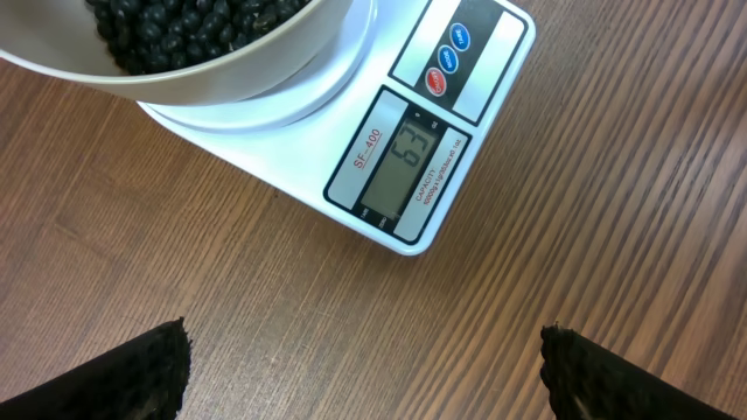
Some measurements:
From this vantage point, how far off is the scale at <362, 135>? 20cm.
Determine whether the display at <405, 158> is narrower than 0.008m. Nope.
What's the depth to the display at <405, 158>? 20cm.
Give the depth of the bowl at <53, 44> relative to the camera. 15cm.
